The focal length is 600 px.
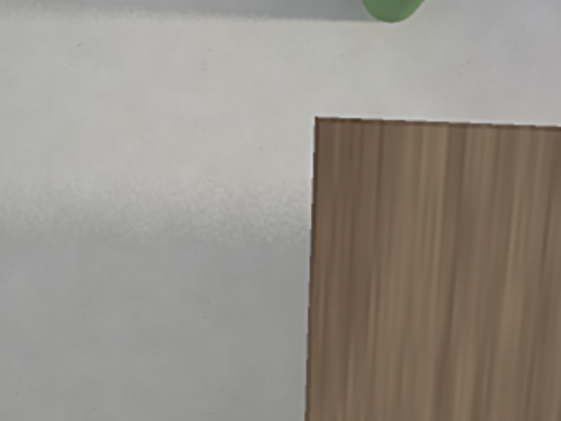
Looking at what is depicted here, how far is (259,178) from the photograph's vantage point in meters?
0.90

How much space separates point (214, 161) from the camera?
904 mm

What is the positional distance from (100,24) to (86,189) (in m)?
0.24

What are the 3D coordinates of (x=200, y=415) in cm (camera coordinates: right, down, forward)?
(-12.8, 32.9, 95.9)

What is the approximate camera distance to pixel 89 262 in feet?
3.07

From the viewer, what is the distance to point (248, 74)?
0.88 m

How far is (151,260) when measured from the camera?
0.93 meters

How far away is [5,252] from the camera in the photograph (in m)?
0.94

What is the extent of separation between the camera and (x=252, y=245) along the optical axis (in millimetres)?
917

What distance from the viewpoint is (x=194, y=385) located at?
953mm

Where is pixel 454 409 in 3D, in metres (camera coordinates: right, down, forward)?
(0.066, 0.076, 0.221)

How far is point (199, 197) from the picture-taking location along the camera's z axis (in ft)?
2.99

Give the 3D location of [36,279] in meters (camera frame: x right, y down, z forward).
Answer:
(-0.371, 0.107, 0.943)
